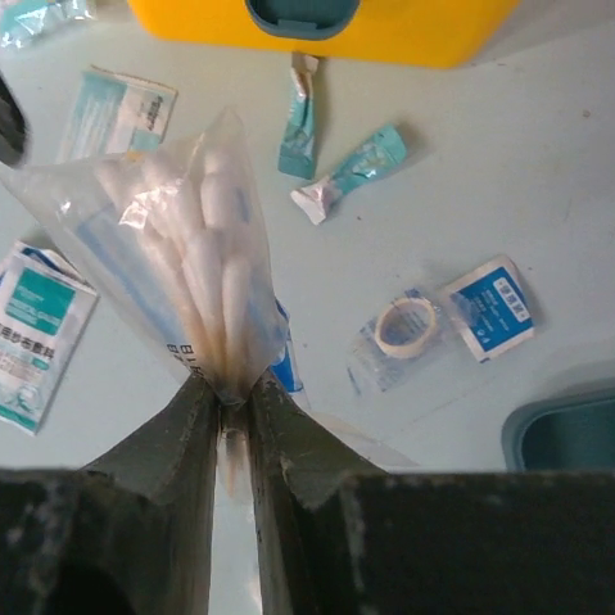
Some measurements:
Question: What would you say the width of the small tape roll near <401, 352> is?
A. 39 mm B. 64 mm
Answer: A. 39 mm

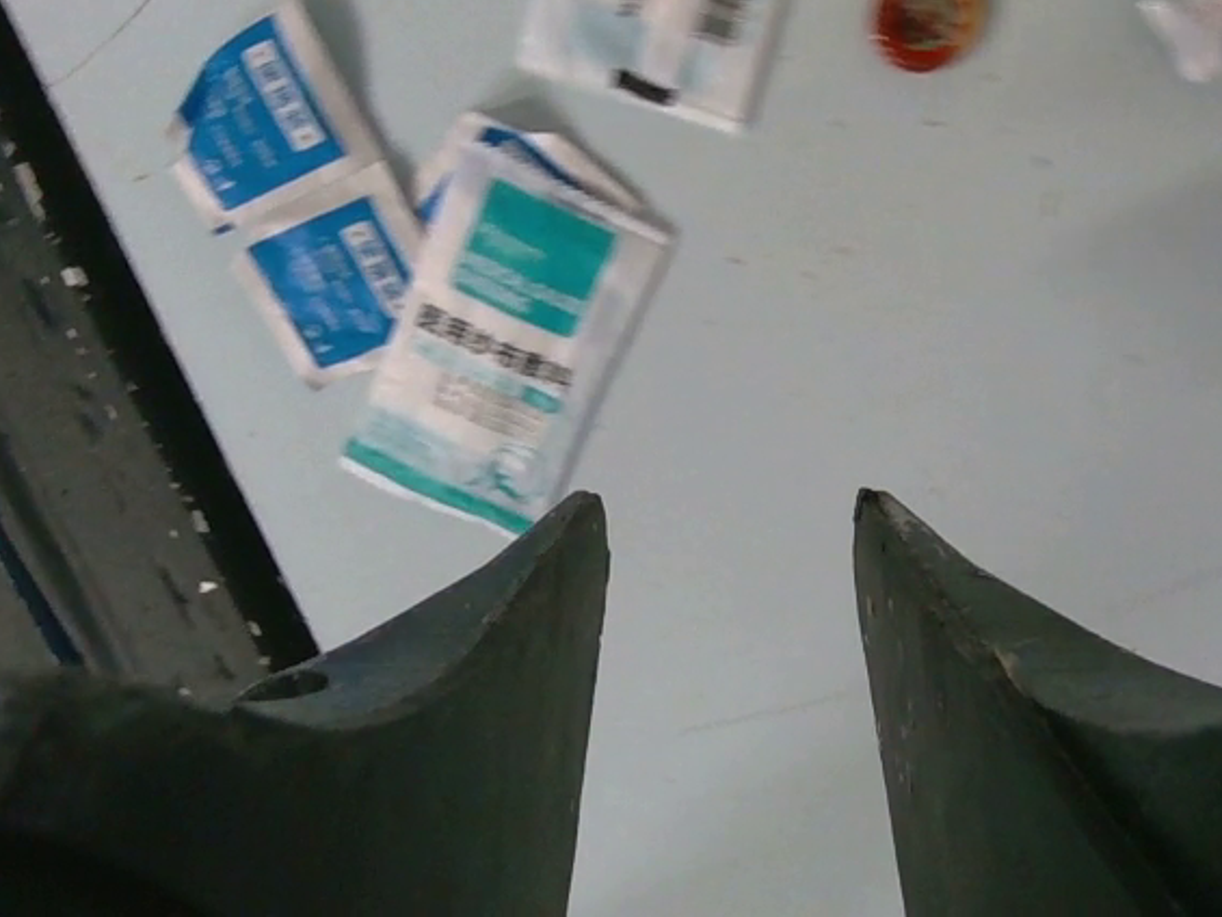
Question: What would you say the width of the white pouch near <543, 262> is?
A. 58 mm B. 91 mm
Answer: A. 58 mm

